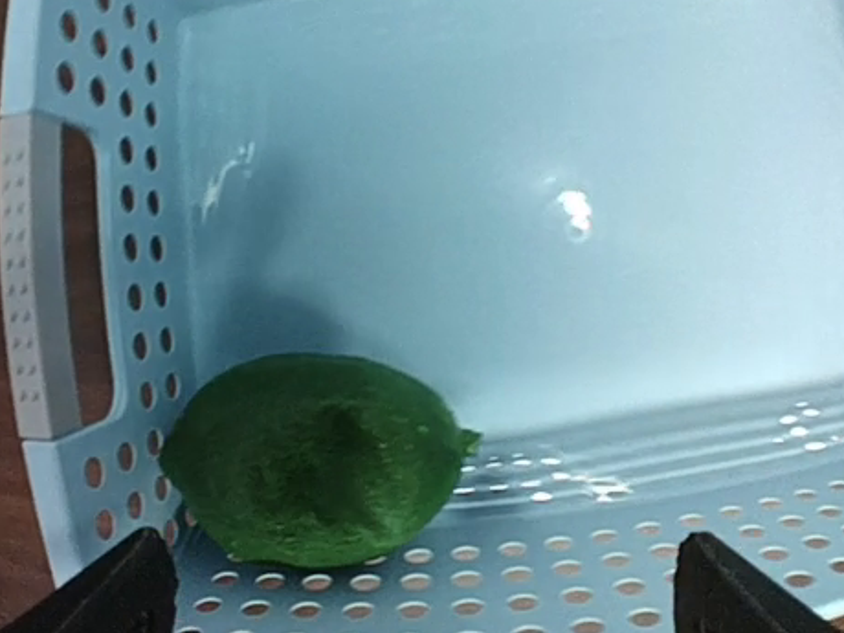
what is distance of the light-blue basket @ column 549, row 202 to the camera

Roughly 7.9 inches.

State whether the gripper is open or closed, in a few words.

The gripper is open.

To point directly at the light-blue basket @ column 549, row 202, which way does the arm need to shift in the wrist camera view, upward or downward?

Up, as the camera sees it.

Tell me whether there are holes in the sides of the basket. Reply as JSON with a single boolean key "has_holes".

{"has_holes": true}

Which way is the light-blue basket @ column 549, row 202, left or right of the gripper jaws?

Right, no doubt.

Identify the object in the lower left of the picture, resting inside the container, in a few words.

A green plush lime or similar fruit

